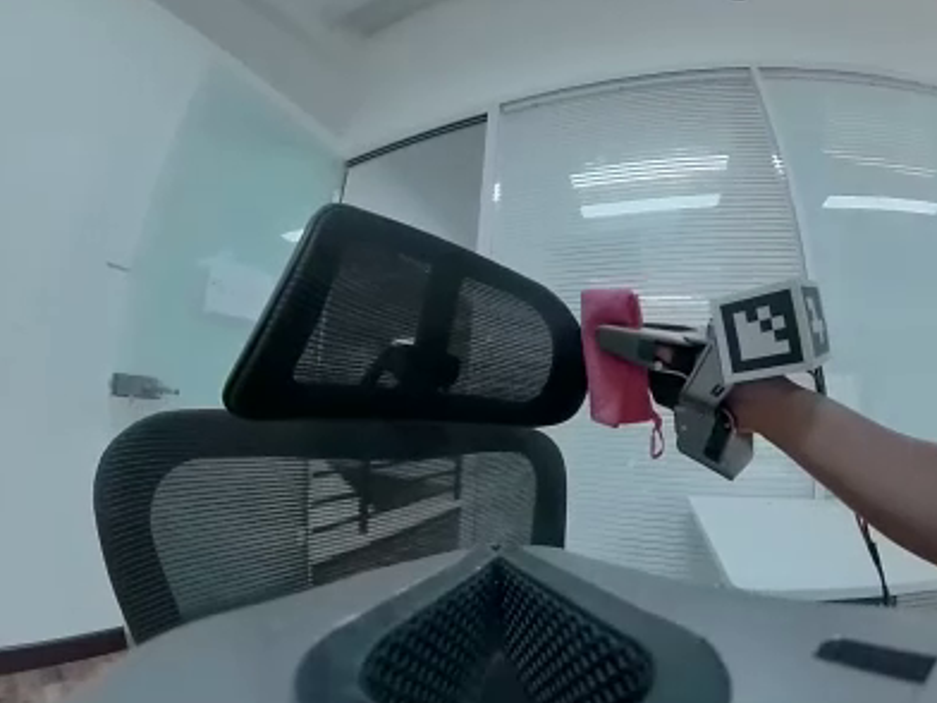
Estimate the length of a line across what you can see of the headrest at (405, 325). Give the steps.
Real span ≈ 16.5 cm
Edges: (403, 419), (408, 225)
Span in the image = √((408 - 403)² + (419 - 225)²) = 194 px
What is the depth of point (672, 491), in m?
1.00
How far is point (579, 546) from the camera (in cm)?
108.1
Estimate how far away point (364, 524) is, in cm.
31.2
